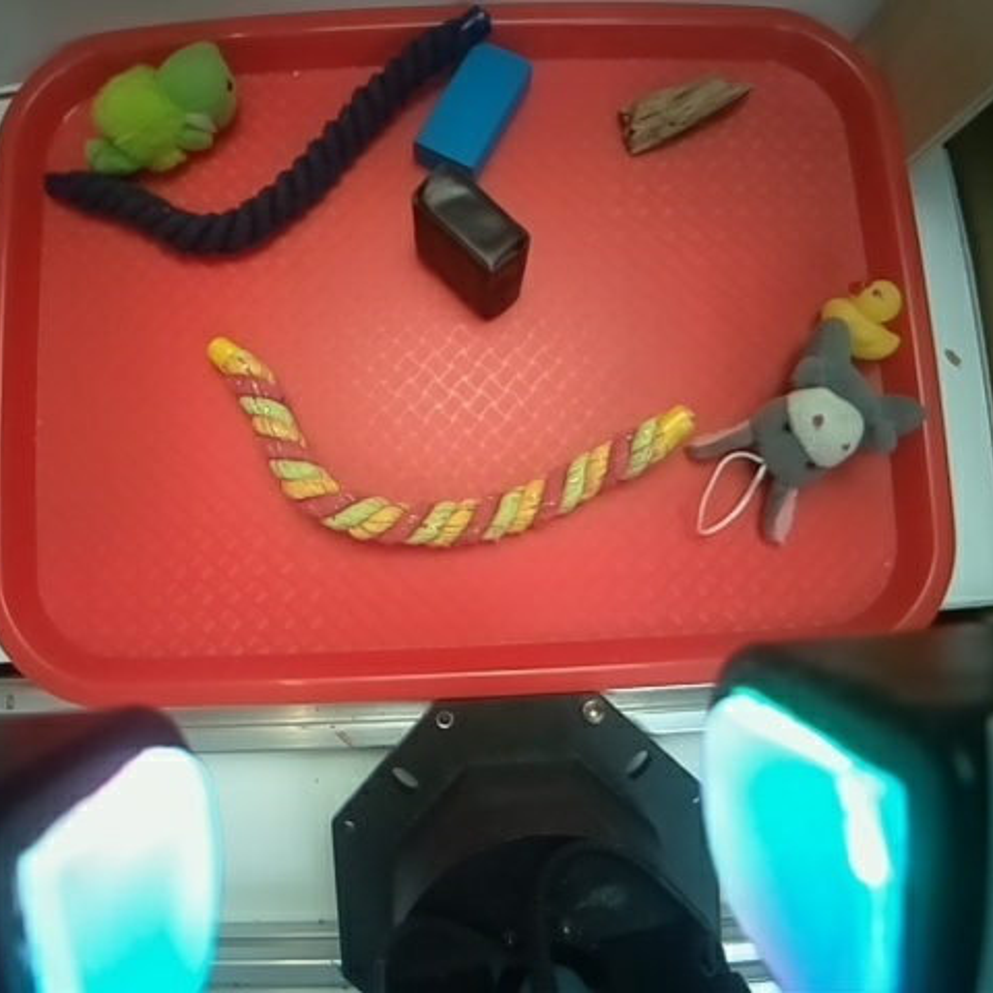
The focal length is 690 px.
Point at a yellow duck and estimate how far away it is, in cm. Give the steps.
Position in the image: (880, 301)
Endpoints: (856, 293), (883, 356)
Apparent size = √((883 − 856)² + (356 − 293)²) = 69 px
Real size ≈ 3.0 cm
Depth = focal length × real size ÷ apparent size = 690 × 3.0 ÷ 69 = 30.0 cm
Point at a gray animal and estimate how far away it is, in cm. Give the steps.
Position in the image: (811, 429)
Endpoints: (699, 531), (864, 380)
Apparent size = √((864 − 699)² + (531 − 380)²) = 224 px
Real size ≈ 9.0 cm
Depth = focal length × real size ÷ apparent size = 690 × 9.0 ÷ 224 = 27.7 cm
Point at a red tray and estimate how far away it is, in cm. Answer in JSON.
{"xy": [154, 574], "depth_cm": 29.1}
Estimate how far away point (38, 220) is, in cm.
30.2
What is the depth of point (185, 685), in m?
0.275
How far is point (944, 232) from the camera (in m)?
0.314
